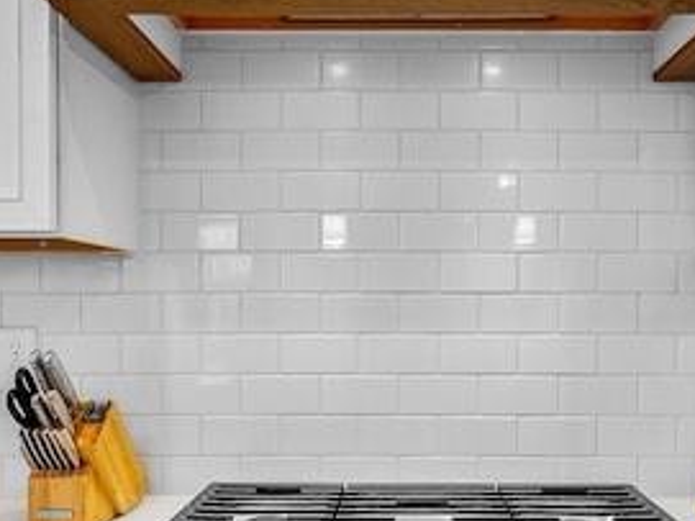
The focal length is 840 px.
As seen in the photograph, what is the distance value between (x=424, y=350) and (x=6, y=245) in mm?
827

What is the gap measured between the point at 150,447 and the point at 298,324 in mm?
396

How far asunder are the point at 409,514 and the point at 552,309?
1.72 feet

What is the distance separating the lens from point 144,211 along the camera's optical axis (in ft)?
5.77

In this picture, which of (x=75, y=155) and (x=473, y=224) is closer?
(x=75, y=155)

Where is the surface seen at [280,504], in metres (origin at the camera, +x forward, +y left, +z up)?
(1.53, 0.12, -0.45)

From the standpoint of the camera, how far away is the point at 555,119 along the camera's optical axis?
1705 mm

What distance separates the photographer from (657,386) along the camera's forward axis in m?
1.67

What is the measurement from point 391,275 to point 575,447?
52 cm

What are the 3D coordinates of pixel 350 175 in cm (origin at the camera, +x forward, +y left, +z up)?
(173, -1, 17)

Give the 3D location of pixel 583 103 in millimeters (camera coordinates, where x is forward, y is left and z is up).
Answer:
(1703, -482, 316)

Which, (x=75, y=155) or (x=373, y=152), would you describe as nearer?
(x=75, y=155)

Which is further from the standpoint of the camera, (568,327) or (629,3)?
(568,327)

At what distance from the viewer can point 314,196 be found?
174 cm

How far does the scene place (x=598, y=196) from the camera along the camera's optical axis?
170 cm

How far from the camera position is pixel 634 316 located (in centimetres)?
168

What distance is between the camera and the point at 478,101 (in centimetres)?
172

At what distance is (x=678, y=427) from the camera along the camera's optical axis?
167 centimetres

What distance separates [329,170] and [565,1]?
1.99ft

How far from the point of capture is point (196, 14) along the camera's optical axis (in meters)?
1.41

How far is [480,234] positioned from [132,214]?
0.70m
